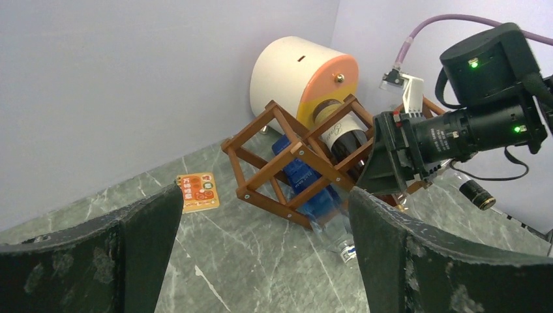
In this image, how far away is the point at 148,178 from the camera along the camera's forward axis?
2.054 ft

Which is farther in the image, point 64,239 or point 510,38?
point 510,38

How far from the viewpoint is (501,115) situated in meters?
0.289

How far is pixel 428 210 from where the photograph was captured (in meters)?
0.633

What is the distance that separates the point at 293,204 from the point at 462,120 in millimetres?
272

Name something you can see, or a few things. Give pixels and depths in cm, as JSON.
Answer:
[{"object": "rack", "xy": [287, 156], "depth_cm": 40.8}, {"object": "orange card", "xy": [197, 191], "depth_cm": 60.0}]

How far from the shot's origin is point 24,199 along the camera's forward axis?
50.0cm

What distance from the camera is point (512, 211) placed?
0.675 meters

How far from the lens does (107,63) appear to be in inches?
18.98

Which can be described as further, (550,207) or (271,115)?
(550,207)

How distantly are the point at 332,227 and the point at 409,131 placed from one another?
225 millimetres

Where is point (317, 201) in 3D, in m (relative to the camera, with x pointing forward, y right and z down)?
(0.509, 0.076, 0.079)

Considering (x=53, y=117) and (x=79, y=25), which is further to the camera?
(x=53, y=117)

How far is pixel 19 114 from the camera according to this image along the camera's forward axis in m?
0.436

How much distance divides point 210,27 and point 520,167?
0.748m

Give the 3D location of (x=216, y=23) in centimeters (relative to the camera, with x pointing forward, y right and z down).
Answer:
(58.0, -12.3, -27.9)

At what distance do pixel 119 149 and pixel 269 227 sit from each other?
1.131 ft

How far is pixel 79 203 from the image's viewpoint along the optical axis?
0.557 m
